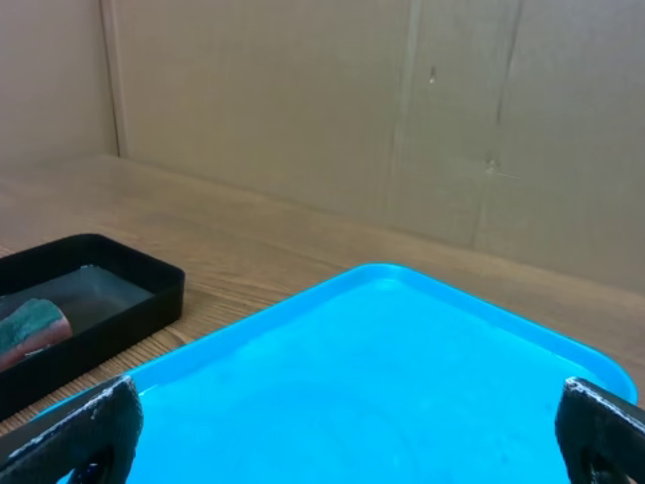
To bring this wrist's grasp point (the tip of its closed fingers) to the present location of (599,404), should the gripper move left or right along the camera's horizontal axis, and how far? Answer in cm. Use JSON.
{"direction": "right", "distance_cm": 4.6}

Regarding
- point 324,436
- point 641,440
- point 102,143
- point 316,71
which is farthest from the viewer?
point 102,143

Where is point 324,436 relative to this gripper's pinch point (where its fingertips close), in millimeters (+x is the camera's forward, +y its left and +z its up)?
(217, 3, -104)

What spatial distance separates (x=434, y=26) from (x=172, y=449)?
1.808 feet

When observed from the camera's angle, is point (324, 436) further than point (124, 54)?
No

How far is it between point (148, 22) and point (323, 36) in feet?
1.329

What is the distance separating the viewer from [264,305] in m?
0.469

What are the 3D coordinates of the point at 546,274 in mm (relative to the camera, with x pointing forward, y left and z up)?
(551, -292, -43)

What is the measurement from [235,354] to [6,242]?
404mm

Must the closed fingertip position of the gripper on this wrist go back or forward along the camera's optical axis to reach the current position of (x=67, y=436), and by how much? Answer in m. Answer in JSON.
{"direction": "back", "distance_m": 0.020}

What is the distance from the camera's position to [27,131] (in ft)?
2.980

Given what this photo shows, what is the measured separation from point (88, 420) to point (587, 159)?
571 millimetres

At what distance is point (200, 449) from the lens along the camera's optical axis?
0.301 metres

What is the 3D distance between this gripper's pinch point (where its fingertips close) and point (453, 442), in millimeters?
255

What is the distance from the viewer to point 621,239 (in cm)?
50.8

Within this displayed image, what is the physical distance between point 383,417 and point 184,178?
2.258ft

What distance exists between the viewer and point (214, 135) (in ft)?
2.763

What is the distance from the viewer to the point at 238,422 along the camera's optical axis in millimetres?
323

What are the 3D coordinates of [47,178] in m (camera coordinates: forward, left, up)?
(0.855, 0.522, 0.122)

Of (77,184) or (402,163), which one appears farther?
(77,184)

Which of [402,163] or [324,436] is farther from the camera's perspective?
[402,163]

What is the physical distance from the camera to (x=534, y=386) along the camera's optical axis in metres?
0.359

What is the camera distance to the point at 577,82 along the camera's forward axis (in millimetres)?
485

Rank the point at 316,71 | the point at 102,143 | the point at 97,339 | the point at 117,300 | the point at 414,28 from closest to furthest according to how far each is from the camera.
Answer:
the point at 97,339 → the point at 117,300 → the point at 414,28 → the point at 316,71 → the point at 102,143

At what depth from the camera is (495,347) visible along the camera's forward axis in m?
0.408

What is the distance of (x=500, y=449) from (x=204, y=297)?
1.063 ft

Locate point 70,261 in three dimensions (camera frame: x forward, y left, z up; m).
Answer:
(0.516, 0.289, -0.022)
